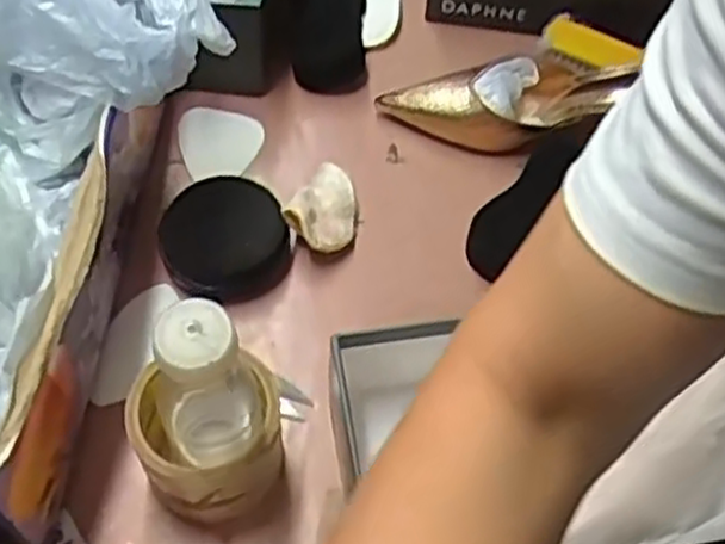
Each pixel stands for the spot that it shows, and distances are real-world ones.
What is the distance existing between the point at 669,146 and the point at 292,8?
52.6 cm

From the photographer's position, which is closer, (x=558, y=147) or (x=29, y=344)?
(x=29, y=344)

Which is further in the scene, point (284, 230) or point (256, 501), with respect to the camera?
point (284, 230)

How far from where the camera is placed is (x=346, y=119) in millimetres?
749

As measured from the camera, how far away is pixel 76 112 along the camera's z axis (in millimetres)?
548

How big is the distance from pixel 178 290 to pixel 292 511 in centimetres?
17.8

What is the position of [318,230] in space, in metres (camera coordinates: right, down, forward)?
(-0.032, -0.030, 0.654)

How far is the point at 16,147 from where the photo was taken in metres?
0.56

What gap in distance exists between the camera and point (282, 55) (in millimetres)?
741

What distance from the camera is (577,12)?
2.557ft

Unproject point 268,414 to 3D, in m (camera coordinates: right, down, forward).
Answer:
(-0.054, 0.082, 0.518)

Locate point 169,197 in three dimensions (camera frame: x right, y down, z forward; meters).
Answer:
(-0.146, -0.057, 0.678)

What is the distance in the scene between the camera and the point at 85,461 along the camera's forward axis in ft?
1.90

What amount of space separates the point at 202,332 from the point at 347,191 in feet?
0.91

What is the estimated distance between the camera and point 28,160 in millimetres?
553

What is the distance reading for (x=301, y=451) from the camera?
59.1 cm

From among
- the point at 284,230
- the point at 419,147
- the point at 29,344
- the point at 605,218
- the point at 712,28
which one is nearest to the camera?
the point at 712,28

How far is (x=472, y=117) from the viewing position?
711 millimetres

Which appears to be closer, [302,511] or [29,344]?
[29,344]

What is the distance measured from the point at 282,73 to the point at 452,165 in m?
0.16

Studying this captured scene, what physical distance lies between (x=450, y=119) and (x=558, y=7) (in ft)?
0.51

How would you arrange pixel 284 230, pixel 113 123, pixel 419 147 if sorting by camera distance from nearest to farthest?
pixel 113 123, pixel 284 230, pixel 419 147

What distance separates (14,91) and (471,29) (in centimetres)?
40.1
